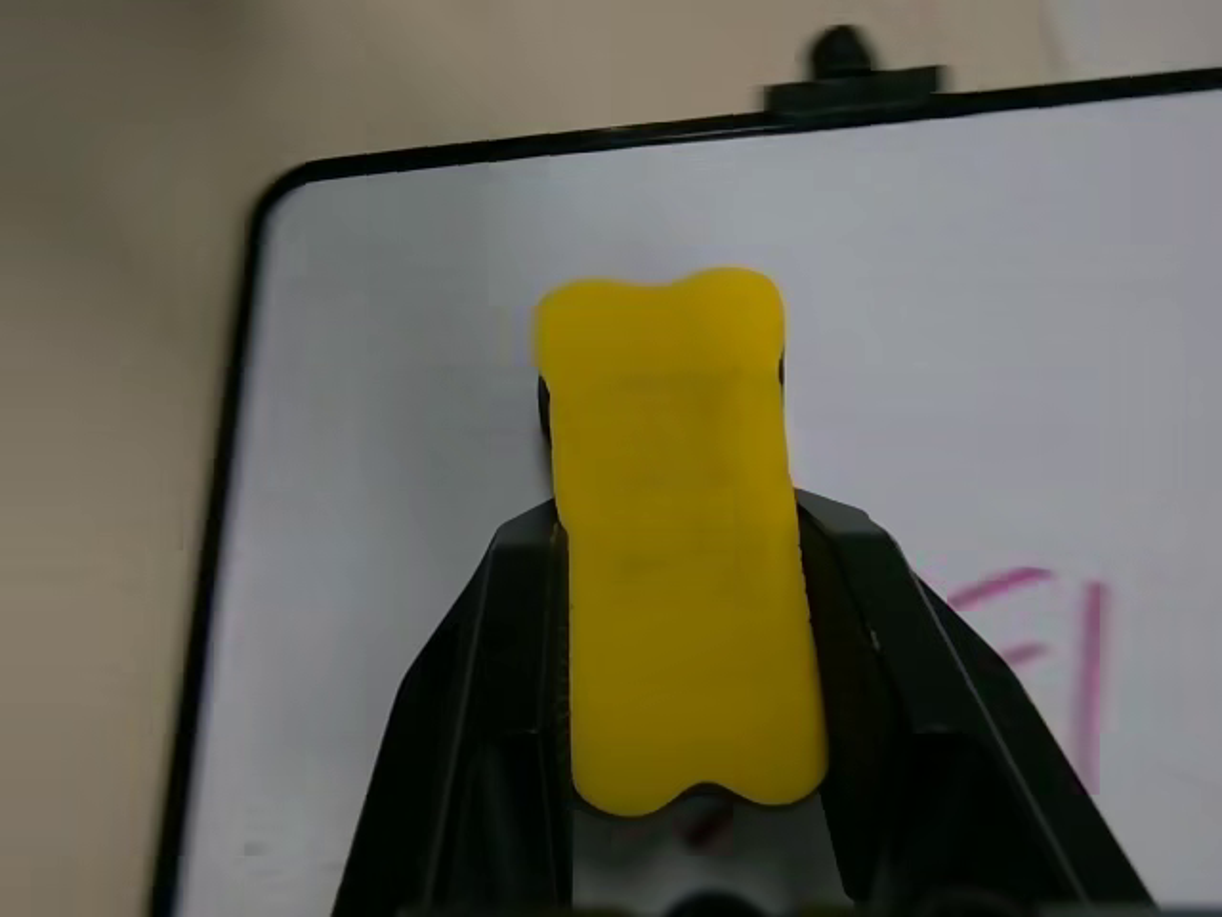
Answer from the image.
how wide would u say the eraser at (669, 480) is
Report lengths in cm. 2.7 centimetres
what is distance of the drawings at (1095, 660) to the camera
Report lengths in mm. 97 millimetres
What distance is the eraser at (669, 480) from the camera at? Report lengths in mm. 90 millimetres
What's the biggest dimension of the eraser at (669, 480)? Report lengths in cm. 6.0 centimetres
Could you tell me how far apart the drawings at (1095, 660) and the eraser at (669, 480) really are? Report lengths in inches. 2.4 inches
